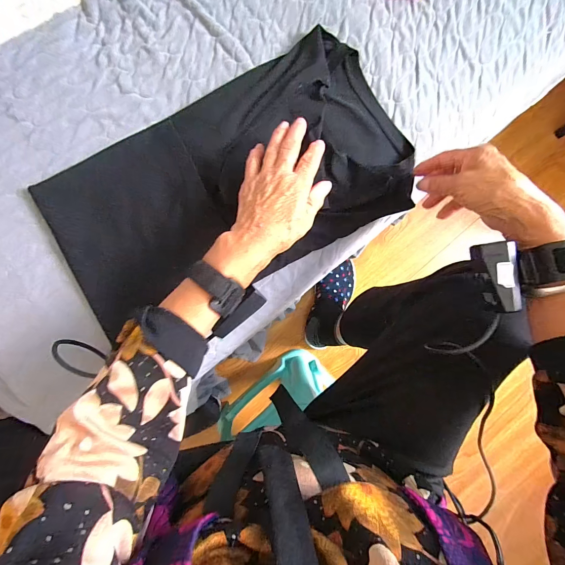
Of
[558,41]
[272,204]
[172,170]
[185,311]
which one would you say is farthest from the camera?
[558,41]

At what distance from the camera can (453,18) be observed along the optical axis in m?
0.414

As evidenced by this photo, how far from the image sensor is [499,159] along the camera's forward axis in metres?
0.292

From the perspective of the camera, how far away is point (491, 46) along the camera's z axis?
41.2 centimetres

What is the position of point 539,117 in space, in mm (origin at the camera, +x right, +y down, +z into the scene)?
(762, -489, 855)

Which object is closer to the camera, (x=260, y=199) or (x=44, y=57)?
(x=260, y=199)

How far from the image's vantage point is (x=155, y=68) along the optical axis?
0.401 m

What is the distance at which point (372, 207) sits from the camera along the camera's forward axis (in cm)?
39.9

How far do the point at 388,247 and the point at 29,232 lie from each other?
2.460 feet

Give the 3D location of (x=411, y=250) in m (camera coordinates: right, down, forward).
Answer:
(0.354, -0.087, 0.797)

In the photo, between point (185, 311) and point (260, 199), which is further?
point (260, 199)

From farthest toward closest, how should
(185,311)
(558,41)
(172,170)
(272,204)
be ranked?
(558,41) → (172,170) → (272,204) → (185,311)

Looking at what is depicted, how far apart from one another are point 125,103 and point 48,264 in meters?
0.241

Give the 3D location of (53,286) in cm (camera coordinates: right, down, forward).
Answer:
(-30.0, 0.5, 38.4)

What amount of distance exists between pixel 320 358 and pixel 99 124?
26.88 inches

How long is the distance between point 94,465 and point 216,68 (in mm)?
473

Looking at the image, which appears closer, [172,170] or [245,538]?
[245,538]

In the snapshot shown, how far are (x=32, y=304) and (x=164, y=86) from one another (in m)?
0.344

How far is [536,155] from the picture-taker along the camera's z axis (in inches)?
34.87

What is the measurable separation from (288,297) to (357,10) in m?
0.424

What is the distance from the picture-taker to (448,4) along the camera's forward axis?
0.414 m

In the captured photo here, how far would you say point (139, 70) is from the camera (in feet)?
1.316

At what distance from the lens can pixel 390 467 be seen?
34.1 cm
